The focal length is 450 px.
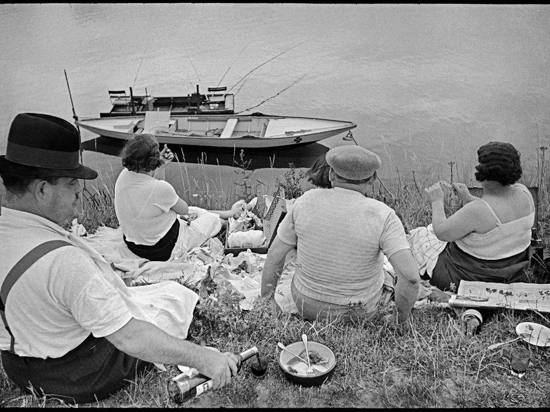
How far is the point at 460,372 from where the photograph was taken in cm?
233

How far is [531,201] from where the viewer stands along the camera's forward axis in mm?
3133

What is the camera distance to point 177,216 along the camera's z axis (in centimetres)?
419

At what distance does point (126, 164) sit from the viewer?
3.68m

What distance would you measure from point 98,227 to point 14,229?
3.37 metres

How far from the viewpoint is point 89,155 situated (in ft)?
53.7

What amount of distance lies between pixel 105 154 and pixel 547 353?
52.7ft

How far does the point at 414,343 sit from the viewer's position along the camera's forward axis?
2.52 m

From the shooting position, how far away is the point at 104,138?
665 inches

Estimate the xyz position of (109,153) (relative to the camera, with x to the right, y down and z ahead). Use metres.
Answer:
(-5.99, -1.90, 16.31)

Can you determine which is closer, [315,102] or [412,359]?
[412,359]

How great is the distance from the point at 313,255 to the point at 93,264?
4.40ft

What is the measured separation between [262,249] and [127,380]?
212 cm

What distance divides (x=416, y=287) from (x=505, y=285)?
3.22 ft

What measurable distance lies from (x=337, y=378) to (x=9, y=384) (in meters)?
1.64

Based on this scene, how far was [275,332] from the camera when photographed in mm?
2641

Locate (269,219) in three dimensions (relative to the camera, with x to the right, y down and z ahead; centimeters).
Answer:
(-5, 13, 439)

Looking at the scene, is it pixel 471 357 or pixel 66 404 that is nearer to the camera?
pixel 66 404

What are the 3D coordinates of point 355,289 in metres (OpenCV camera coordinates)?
(0.48, 0.50, 2.70)

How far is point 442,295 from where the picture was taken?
325cm

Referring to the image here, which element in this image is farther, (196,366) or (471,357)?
(471,357)

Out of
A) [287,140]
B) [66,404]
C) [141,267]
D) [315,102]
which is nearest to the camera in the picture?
[66,404]

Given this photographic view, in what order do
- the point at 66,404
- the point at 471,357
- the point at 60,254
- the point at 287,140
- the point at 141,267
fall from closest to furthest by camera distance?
the point at 60,254
the point at 66,404
the point at 471,357
the point at 141,267
the point at 287,140
